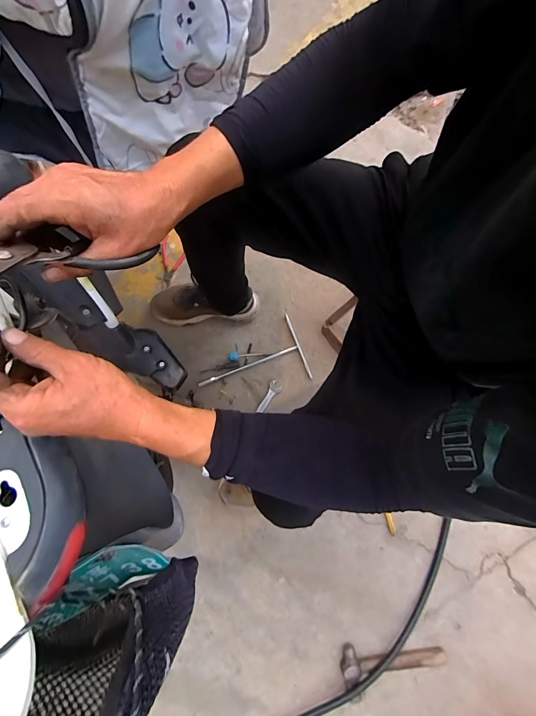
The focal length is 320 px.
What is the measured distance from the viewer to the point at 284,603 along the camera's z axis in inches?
29.96

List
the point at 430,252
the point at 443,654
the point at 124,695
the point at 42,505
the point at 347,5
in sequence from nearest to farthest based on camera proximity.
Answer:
the point at 124,695 < the point at 42,505 < the point at 430,252 < the point at 443,654 < the point at 347,5

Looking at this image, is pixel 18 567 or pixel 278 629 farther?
pixel 278 629

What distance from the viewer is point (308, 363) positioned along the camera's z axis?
2.856 ft

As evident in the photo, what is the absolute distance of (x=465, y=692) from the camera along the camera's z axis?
2.315 ft

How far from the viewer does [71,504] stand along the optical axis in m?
0.271

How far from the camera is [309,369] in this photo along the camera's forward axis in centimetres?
86.2

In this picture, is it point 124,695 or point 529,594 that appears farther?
point 529,594

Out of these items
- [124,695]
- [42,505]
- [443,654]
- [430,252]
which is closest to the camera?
[124,695]

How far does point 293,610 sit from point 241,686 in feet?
0.611

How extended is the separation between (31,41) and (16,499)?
73.2cm

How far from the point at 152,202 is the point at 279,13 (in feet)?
4.173

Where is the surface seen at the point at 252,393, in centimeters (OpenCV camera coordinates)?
(-4.1, 9.5, 85.3)

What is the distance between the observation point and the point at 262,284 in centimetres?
90.7

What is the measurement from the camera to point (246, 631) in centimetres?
75.7

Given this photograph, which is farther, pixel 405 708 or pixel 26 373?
pixel 405 708

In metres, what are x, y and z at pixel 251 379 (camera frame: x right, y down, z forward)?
(-0.044, 0.059, 0.860)

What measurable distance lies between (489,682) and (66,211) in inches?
46.38

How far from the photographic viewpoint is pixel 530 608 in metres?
0.773

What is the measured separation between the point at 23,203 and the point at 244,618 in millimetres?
923

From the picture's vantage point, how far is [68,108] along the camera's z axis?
66.0 cm

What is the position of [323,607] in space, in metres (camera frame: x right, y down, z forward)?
(0.137, 0.610, 0.779)

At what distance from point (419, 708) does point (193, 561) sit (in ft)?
2.402
